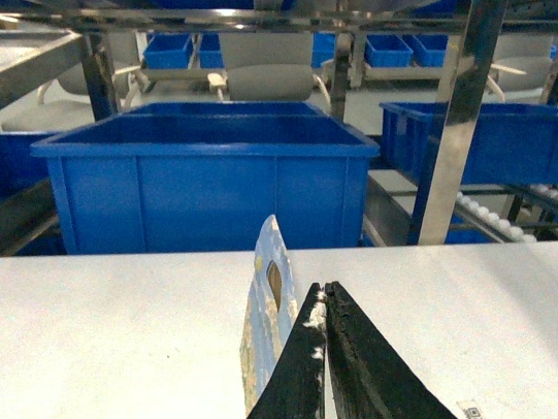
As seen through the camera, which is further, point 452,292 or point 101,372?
point 452,292

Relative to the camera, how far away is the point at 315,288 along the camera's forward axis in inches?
3.87

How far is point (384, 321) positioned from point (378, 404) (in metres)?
0.402

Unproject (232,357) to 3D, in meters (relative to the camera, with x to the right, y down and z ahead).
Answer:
(-0.045, 0.143, 0.402)

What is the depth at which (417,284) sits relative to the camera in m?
0.493

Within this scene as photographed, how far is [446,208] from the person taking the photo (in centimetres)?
52.9

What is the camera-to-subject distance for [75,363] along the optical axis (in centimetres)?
39.5

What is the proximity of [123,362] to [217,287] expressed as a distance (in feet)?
0.435

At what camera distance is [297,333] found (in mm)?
80

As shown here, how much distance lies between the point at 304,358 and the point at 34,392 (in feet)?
1.287

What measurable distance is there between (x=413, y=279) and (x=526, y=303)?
12.7cm

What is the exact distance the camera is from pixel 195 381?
0.378 metres

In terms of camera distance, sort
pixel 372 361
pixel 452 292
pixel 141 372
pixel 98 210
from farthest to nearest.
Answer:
pixel 98 210 > pixel 452 292 > pixel 141 372 > pixel 372 361

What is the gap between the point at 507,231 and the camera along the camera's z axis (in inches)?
28.10

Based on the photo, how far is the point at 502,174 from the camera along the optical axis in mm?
998

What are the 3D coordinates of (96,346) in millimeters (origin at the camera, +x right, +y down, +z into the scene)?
(-181, 136, 415)

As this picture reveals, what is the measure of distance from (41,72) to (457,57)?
82.4 centimetres

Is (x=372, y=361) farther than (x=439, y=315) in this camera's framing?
No

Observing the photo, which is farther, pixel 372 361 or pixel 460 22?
pixel 460 22

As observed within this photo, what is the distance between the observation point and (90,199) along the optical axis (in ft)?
1.883

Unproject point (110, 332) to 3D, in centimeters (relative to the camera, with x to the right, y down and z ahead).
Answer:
(-17.4, 12.8, 43.2)

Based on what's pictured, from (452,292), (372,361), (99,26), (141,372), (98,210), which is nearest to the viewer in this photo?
(372,361)

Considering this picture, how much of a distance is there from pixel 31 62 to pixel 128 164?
471 millimetres
